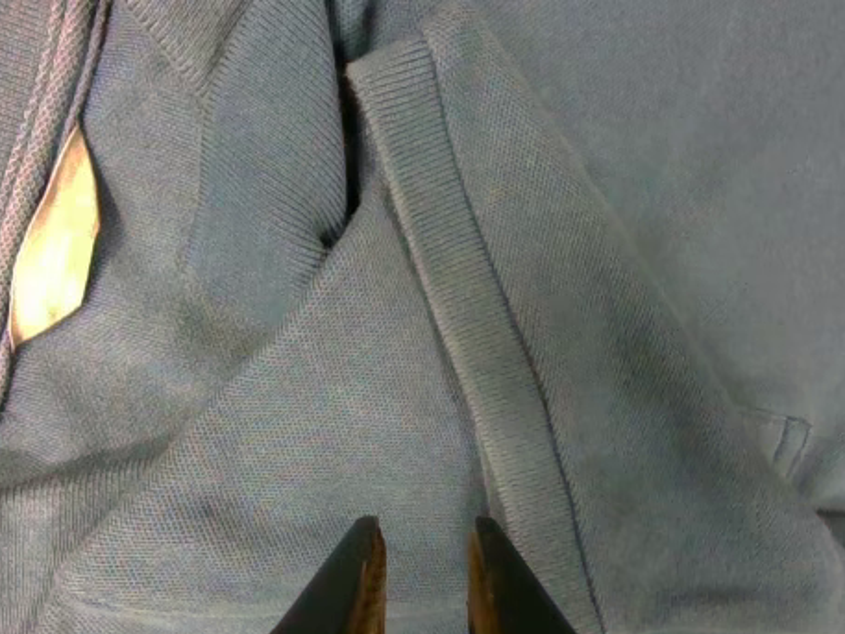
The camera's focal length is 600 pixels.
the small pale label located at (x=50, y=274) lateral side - Left.
